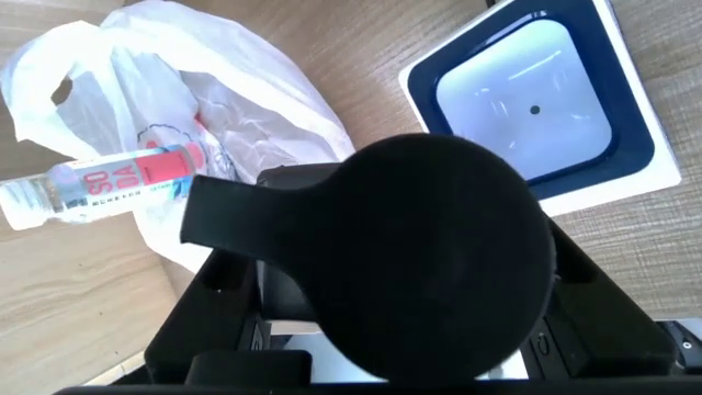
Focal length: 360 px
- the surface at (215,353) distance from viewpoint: 0.066 m.
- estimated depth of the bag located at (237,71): 0.280 m.
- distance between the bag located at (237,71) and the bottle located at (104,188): 0.174 m.
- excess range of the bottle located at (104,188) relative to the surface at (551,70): 0.152 m.
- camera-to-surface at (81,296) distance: 0.537 m.
